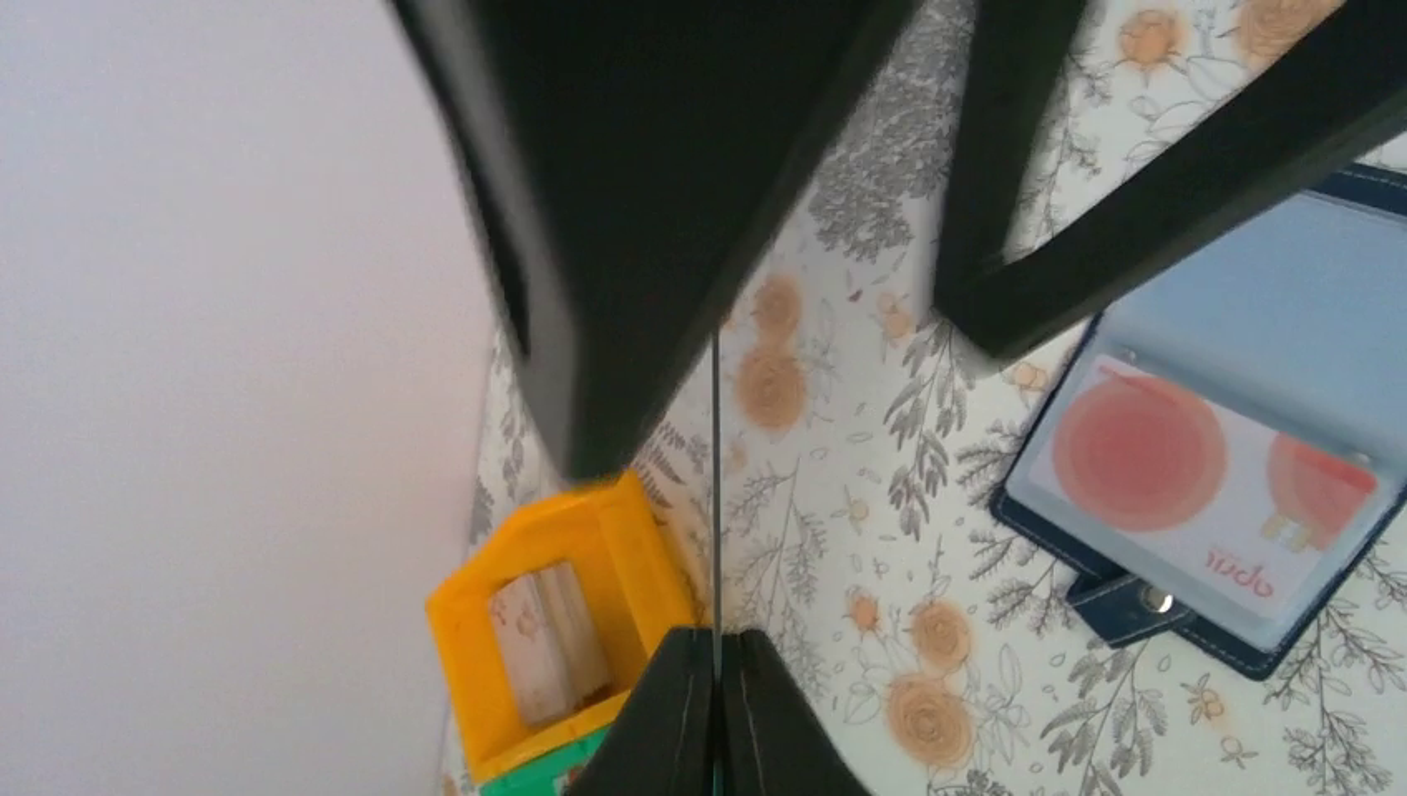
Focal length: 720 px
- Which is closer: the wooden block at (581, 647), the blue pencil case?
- the blue pencil case
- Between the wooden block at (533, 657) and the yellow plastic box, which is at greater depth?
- the wooden block
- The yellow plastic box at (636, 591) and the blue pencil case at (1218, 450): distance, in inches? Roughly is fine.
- 11 inches
